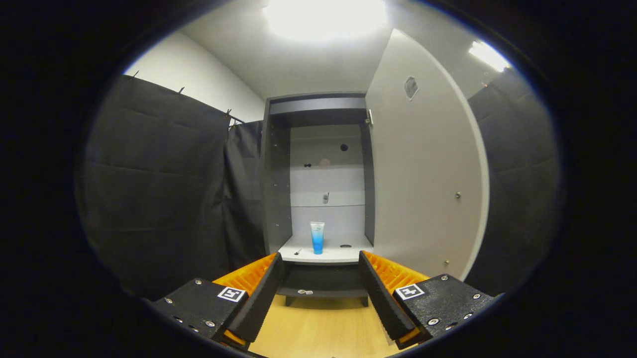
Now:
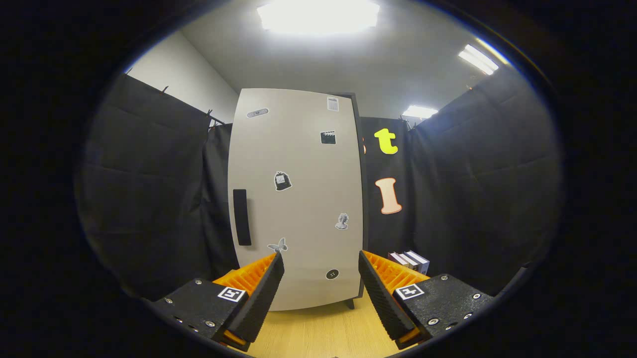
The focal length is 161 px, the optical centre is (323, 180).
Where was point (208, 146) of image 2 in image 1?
[229, 145]
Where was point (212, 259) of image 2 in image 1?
[232, 256]
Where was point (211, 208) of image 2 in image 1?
[232, 205]
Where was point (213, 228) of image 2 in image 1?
[234, 226]
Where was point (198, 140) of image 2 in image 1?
[219, 139]
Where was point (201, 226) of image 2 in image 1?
[221, 223]
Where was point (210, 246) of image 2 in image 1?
[230, 243]
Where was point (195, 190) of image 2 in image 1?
[216, 188]
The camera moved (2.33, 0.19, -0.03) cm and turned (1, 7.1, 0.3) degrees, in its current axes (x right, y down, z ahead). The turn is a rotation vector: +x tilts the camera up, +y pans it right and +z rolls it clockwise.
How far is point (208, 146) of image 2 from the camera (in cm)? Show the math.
In image 1: (229, 145)
Lens distortion: too large to triangulate
Depth by eye ≈ 88.9 cm
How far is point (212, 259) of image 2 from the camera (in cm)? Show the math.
In image 1: (232, 256)
Lens distortion: too large to triangulate
Depth by eye ≈ 75.0 cm
